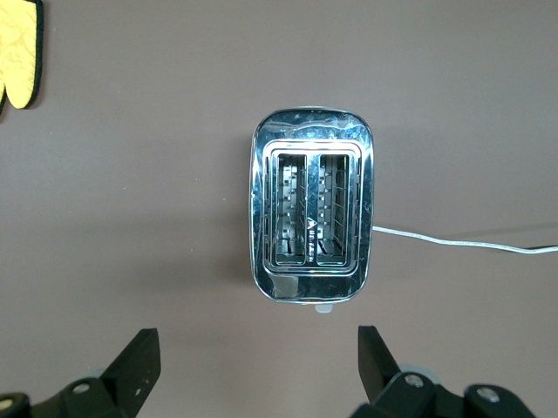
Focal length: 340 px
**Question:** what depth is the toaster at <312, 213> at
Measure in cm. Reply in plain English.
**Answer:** From the lens, the toaster at <312, 213> is about 41.7 cm away.

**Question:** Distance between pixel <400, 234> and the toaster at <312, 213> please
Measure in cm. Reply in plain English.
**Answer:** The direct distance between pixel <400, 234> and the toaster at <312, 213> works out to 26.1 cm.

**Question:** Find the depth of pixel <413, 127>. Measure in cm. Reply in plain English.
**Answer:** The depth of pixel <413, 127> is 58.4 cm.

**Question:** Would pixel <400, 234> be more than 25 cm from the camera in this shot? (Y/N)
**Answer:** Y.

